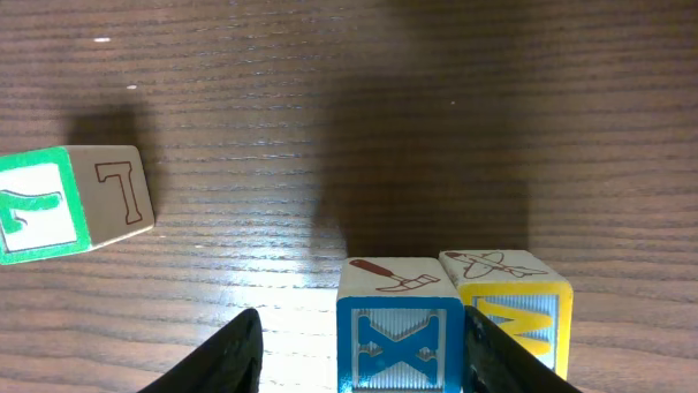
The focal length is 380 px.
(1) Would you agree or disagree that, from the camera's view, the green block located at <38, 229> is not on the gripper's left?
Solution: disagree
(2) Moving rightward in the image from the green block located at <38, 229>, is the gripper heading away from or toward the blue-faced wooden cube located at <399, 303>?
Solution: toward
